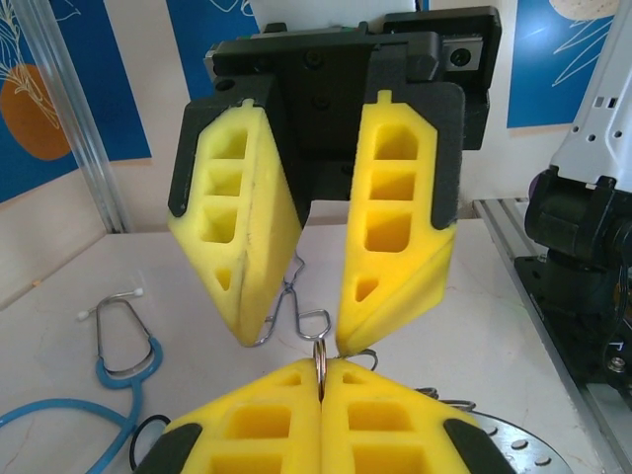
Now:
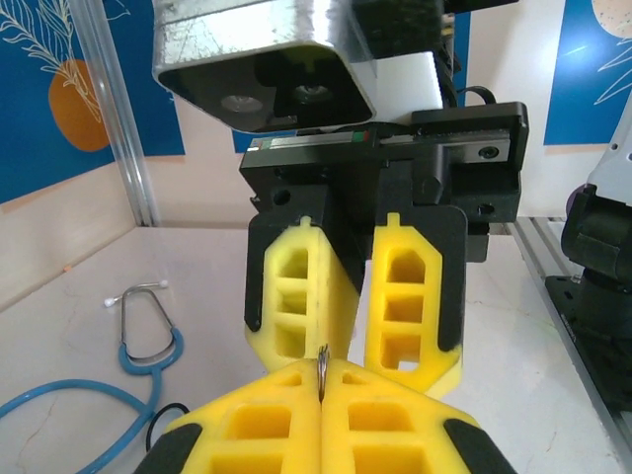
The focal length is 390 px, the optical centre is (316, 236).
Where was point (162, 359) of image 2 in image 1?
[141, 371]
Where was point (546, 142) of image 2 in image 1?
[509, 124]
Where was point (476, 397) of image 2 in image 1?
[452, 382]
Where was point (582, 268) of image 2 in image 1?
[546, 248]
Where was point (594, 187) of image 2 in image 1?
[556, 167]
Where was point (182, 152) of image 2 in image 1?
[148, 154]
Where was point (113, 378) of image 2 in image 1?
[91, 394]
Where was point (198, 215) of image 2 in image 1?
hidden
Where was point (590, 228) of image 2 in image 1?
[551, 207]
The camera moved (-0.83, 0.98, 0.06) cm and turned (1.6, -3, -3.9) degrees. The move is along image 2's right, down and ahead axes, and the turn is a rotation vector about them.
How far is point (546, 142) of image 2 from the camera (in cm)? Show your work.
In image 1: (509, 124)
Lens distortion: small
Without the rotation = (509, 124) rotated by (-1.6, 3, 3.9) degrees = (541, 147)
Shift in x = 541 - 546 = -5 px, too small to triangulate
Depth by eye ≈ 61.5 cm
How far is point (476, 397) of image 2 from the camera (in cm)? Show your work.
In image 1: (452, 382)
Lens distortion: small
Without the rotation = (452, 382) rotated by (-1.6, 3, 3.9) degrees = (466, 407)
Shift in x = 466 - 476 = -10 px
Pixels from centre = 466 - 316 = 150 px
Depth = (focal length * move right - pixels from centre * move ahead) / shift = (390 * (-0.83) - 150 * 0.06) / (-10) = (-323.7 - 9) / (-10) = -332.7 / (-10) = 33.3 cm
